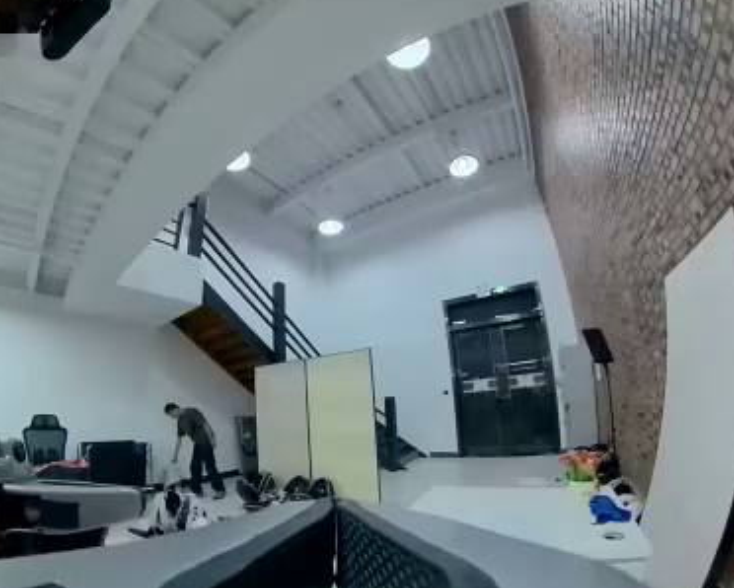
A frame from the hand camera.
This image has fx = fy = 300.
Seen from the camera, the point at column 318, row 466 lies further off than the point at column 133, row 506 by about 9 ft.
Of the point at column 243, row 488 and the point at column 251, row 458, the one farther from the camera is the point at column 251, row 458.
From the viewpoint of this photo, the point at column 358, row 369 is 11 ft away.
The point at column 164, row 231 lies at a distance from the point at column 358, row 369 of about 10 ft.
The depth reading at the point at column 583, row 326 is 14 ft.
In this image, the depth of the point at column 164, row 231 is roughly 11 ft.
